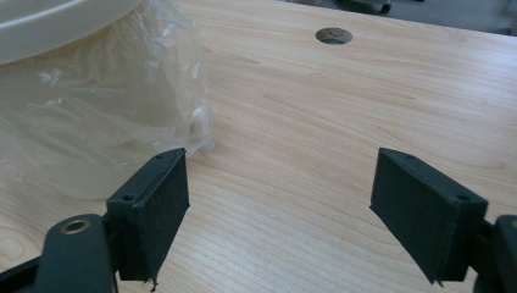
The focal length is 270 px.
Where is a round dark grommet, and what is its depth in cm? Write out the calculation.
Position in the image: (333, 36)
Endpoints: (315, 35), (351, 35)
Apparent span = 351 - 315 = 36 px
Real span: about 4.9 cm
Distance = focal length * real span / apparent span = 270 * 4.9 / 36 = 36.8 cm
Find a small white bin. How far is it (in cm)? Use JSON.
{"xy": [73, 128], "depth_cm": 15.2}
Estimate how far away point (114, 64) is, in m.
0.141
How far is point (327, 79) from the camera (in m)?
0.294
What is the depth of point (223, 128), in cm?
25.3
